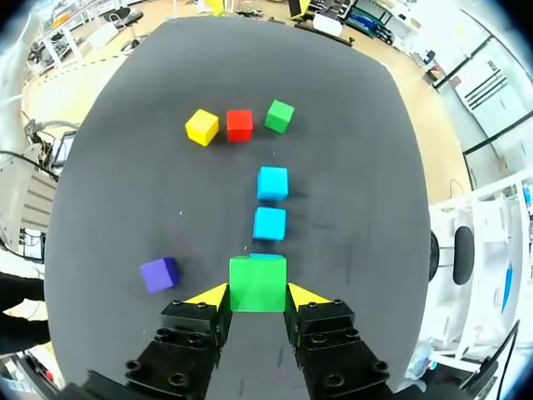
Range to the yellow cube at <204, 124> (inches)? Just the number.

8.2

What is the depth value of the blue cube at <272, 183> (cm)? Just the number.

21.1

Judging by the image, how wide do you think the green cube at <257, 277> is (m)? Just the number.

0.030

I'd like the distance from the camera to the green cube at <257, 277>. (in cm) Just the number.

9.8

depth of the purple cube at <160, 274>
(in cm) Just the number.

17.1

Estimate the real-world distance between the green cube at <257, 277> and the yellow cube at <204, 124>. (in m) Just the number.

0.192

